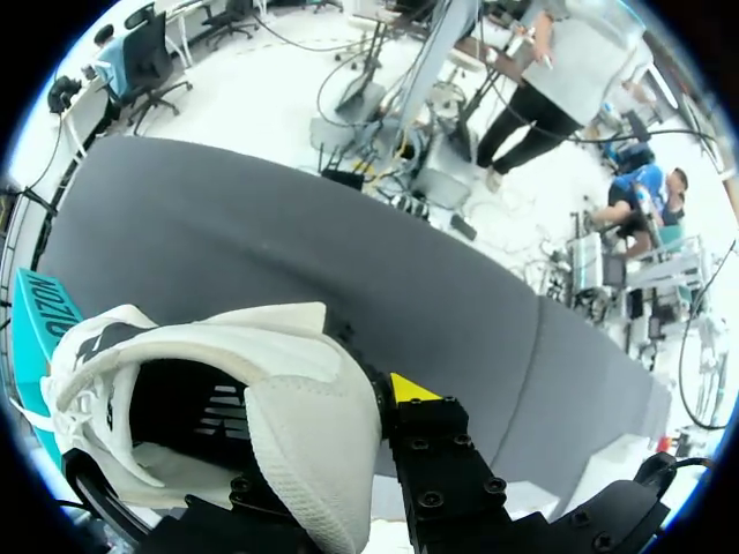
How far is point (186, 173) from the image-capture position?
0.288 m

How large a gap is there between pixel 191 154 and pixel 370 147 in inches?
35.12

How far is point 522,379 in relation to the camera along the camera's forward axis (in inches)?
13.02

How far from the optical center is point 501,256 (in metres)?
1.289

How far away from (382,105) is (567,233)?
1703mm

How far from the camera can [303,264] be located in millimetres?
299

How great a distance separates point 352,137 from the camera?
930mm

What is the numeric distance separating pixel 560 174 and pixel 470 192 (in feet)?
5.561

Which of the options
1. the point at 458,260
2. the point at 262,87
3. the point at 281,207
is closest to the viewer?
the point at 281,207

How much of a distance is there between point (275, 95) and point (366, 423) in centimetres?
192.1

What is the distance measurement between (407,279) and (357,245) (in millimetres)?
80

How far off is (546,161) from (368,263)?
2397 mm

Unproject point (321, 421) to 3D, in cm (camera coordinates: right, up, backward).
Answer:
(-1.5, -4.2, -6.5)

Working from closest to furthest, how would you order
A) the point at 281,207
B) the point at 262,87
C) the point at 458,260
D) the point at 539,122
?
the point at 281,207 < the point at 458,260 < the point at 539,122 < the point at 262,87

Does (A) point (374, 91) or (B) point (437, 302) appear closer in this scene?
(B) point (437, 302)

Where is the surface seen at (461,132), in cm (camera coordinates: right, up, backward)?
(39.6, 67.2, -87.3)

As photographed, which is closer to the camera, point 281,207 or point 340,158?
point 281,207

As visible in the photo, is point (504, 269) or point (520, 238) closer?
point (504, 269)

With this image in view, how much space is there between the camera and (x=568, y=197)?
161.2 cm

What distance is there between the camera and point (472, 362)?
0.318 meters

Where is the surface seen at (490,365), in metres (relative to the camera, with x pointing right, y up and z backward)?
(0.179, -0.123, -0.323)

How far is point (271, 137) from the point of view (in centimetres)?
115.4

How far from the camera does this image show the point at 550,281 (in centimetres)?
130.9
